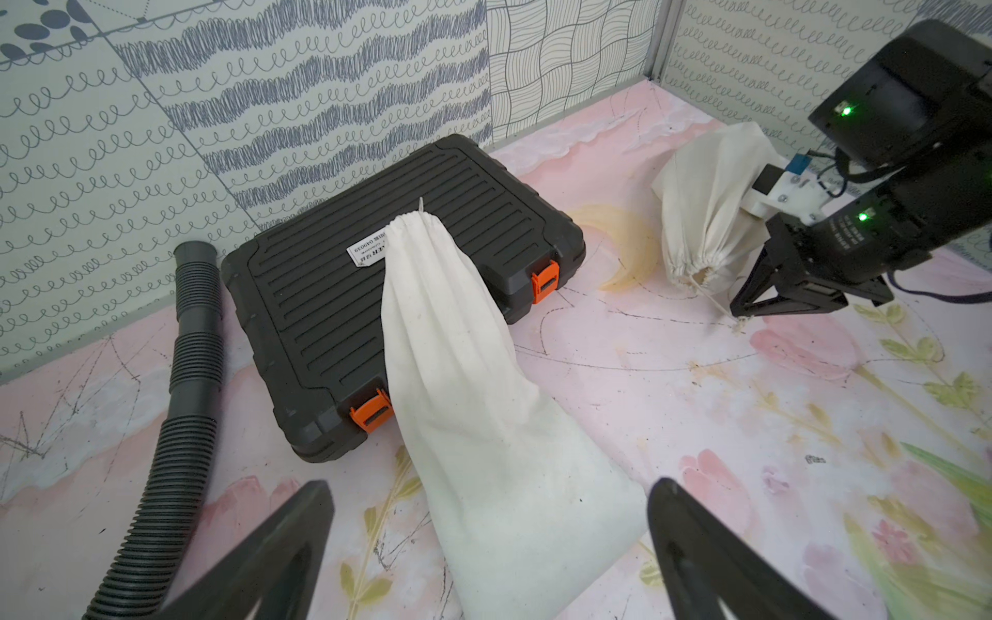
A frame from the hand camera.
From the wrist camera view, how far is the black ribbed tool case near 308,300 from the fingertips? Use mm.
about 345 mm

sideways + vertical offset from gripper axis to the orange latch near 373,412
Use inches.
left: 4.3 in, then down: 5.9 in

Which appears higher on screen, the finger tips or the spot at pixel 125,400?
the spot at pixel 125,400

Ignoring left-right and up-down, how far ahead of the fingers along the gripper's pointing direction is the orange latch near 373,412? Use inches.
about 7.5 in

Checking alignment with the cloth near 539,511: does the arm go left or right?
right

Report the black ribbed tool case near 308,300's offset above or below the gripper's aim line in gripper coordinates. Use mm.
down: 80 mm

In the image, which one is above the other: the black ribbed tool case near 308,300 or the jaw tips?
the black ribbed tool case near 308,300

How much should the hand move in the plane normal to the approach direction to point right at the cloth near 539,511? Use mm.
right: 35 mm, then down: 146 mm

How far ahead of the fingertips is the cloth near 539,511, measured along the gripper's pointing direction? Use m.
about 0.094 m

